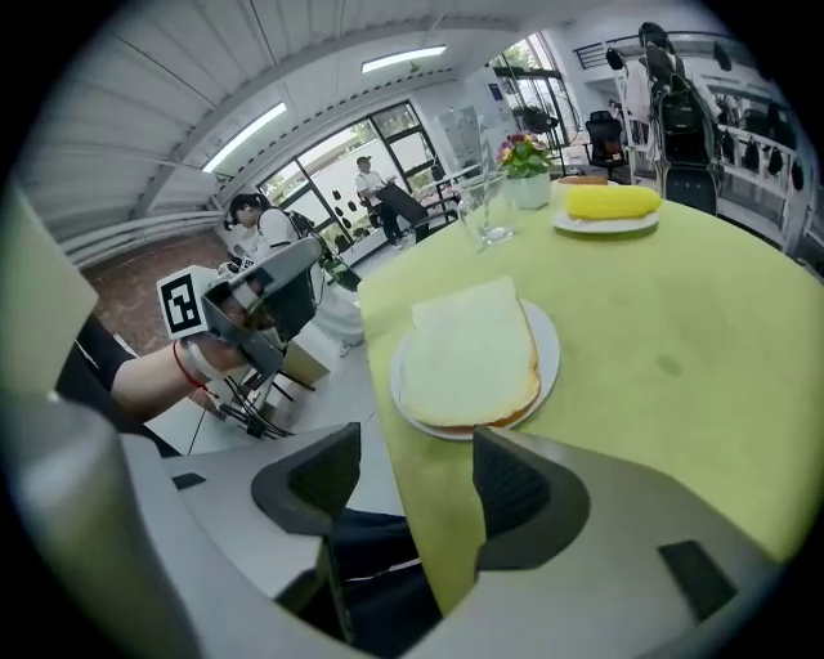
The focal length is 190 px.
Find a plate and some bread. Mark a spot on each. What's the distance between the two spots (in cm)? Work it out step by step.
Plate: pixel (545, 335), depth ≈ 14.0 cm
Bread: pixel (473, 381), depth ≈ 15.0 cm
Gap across the image ≈ 7.0 cm
Depth gap = 15.0 - 14.0 = 1.0 cm
Distance = sqrt(gap across the image^2 + depth gap^2) = sqrt(7.0^2 + 1.0^2) = 7.1 cm
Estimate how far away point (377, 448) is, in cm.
102.9
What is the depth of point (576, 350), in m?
0.13
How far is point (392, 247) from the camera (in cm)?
382.5
